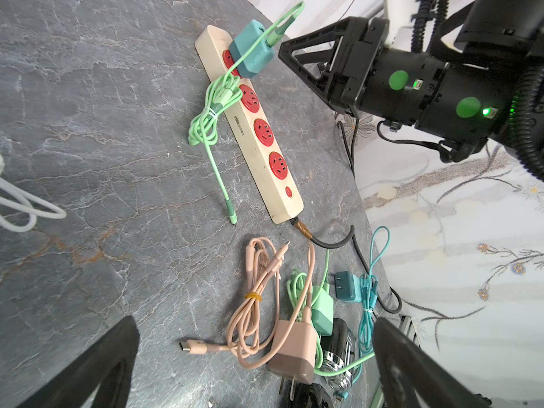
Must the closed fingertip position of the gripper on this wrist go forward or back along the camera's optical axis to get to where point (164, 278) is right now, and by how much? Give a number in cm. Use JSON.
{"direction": "forward", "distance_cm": 8.1}

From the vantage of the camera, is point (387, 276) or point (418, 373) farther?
point (387, 276)

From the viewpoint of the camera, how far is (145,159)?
0.191m

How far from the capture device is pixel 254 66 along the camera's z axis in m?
0.273

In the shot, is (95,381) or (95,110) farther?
(95,110)

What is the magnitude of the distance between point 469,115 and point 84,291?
308mm

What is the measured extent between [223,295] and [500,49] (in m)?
0.286

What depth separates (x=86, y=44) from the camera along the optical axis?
0.586ft

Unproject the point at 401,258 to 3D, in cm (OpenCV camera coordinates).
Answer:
(35.1, 13.8, 65.1)

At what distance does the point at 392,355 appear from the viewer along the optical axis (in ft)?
0.273

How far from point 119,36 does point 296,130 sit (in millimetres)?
308

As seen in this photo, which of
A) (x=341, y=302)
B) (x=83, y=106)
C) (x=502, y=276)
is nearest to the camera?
(x=83, y=106)

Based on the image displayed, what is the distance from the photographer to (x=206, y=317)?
0.641 ft

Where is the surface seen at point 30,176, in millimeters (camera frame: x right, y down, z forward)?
(-149, -16, 130)

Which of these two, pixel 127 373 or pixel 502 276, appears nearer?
pixel 127 373

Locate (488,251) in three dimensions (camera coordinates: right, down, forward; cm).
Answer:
(48.6, 10.1, 55.1)

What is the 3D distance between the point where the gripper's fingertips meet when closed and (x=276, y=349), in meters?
0.146

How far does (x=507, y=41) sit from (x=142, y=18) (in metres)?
0.318

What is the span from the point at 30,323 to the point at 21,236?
45 millimetres

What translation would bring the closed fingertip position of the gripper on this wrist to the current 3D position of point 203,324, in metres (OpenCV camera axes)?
(-0.052, 0.046, 0.095)

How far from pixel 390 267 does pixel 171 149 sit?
0.658 meters

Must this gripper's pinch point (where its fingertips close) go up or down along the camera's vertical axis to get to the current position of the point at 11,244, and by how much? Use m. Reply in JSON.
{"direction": "up", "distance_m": 0.028}

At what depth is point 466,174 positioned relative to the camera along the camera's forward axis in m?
0.561

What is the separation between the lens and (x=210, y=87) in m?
0.259

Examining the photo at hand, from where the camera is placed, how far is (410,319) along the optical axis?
25.13 inches

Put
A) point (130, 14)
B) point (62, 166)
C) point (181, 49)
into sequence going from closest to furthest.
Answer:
point (62, 166) < point (130, 14) < point (181, 49)

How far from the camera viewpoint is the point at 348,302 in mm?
404
